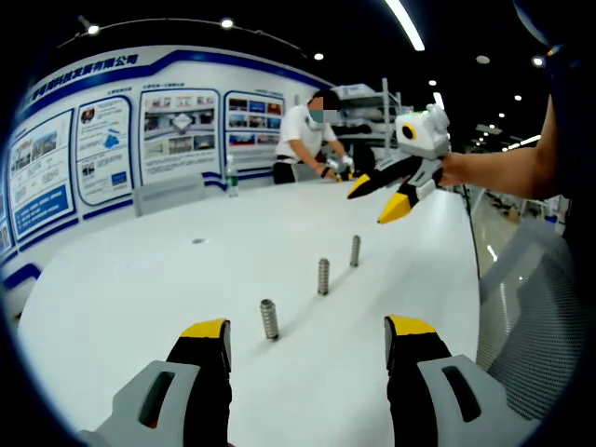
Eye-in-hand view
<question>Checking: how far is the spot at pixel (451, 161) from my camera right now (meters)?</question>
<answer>roughly 0.23 meters</answer>
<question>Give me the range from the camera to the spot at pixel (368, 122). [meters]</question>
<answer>roughly 2.29 meters</answer>
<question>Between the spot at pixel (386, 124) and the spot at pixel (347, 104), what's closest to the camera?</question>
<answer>the spot at pixel (386, 124)</answer>
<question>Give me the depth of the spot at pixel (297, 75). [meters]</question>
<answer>roughly 2.42 meters</answer>
